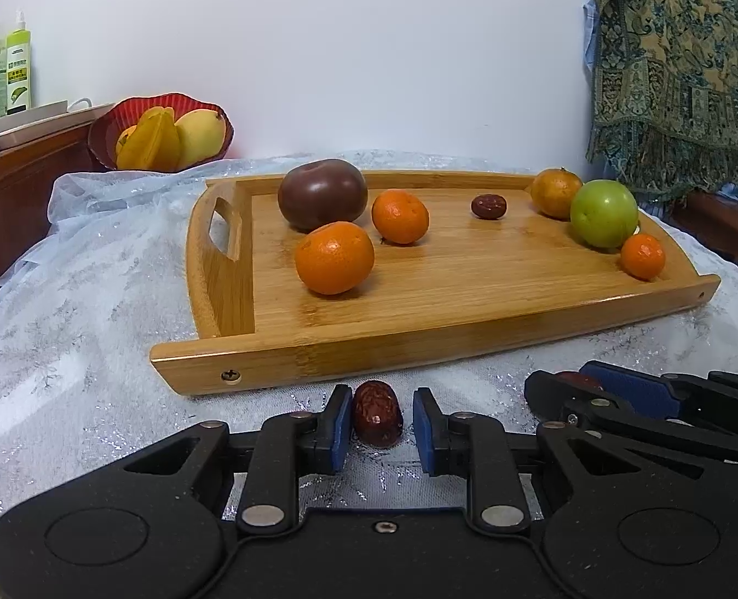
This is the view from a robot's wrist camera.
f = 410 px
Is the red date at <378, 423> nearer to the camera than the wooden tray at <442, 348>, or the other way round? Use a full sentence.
Comparing how far the wooden tray at <442, 348> and the red date at <378, 423> are from the camera, the nearer is the red date.
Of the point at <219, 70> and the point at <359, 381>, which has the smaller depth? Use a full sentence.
Comparing the point at <219, 70> with the point at <359, 381>, the nearer to the camera is the point at <359, 381>.
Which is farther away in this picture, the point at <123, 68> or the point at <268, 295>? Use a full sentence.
From the camera's viewpoint, the farther of the point at <123, 68> and the point at <268, 295> is the point at <123, 68>.
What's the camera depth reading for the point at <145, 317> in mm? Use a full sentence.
From where the picture was taken, the point at <145, 317> is about 210mm away.
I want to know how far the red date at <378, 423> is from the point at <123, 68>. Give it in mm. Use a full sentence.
Going straight from the red date at <378, 423> to the point at <123, 68> covers 749mm.
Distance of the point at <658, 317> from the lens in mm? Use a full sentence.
The z-distance from the camera to the point at <658, 317> is 233mm.
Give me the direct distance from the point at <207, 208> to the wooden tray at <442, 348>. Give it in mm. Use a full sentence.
The distance separating the point at <207, 208> and the wooden tray at <442, 348> is roughly 174mm.
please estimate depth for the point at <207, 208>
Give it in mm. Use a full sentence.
The point at <207, 208> appears at a camera distance of 248mm.
